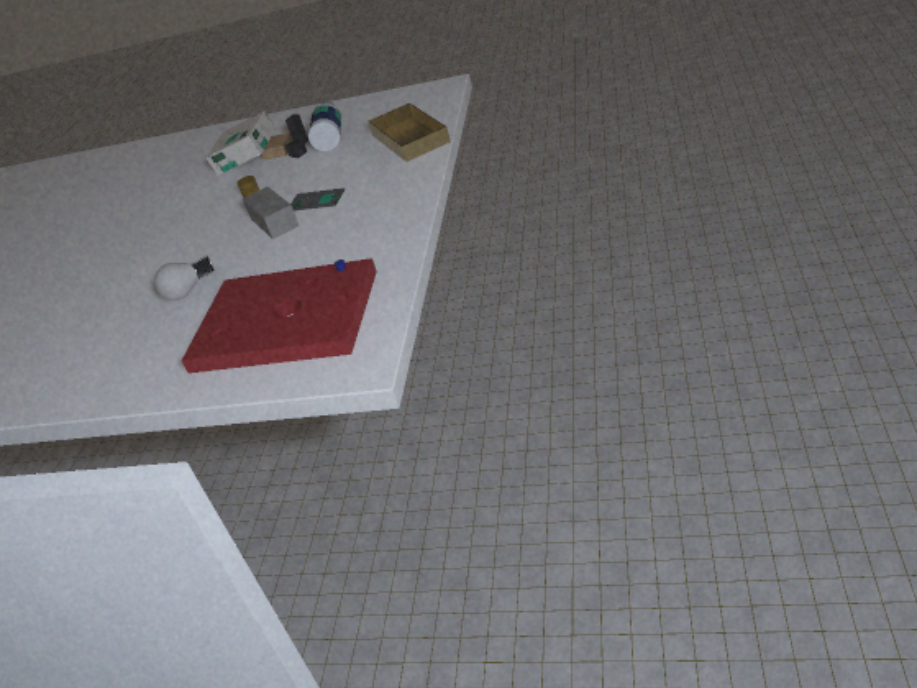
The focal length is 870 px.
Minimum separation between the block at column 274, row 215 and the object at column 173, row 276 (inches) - 4.0 inches
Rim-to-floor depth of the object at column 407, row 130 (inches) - 1.0 inches
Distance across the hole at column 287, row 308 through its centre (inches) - 1.5 inches
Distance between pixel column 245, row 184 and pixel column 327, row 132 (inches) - 6.8 inches
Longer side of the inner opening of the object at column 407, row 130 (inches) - 5.8 inches
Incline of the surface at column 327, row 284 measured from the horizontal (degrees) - 0°
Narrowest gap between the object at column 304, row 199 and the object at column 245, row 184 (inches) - 3.3 inches
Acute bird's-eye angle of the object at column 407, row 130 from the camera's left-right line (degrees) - 63°
